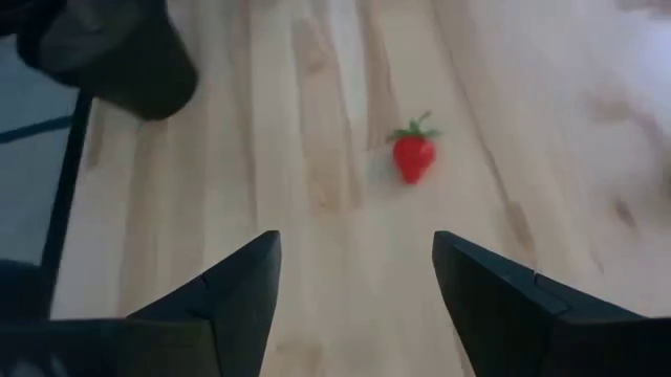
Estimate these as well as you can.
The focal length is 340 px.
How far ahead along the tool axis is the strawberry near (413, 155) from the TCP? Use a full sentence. To be level with the strawberry near (413, 155), the gripper must still advance 5.9 in.
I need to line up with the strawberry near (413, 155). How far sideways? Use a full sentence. The left-right offset of the strawberry near (413, 155) with respect to the end effector is 1.9 in to the right.
